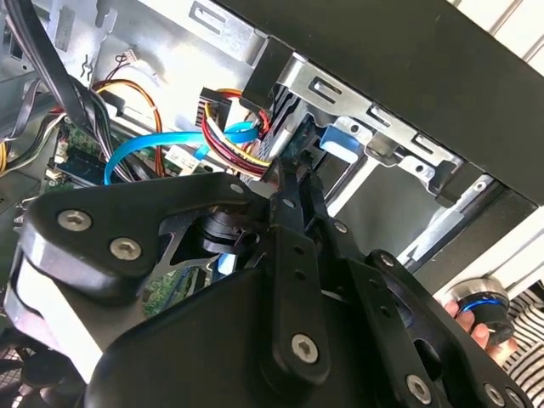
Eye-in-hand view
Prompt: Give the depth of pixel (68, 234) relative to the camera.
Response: 2.6 inches

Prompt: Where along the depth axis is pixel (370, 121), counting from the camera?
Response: 5.0 inches

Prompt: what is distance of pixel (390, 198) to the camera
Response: 9.2 inches

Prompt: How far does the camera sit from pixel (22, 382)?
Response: 12.4 inches

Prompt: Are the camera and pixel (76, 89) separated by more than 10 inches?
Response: no

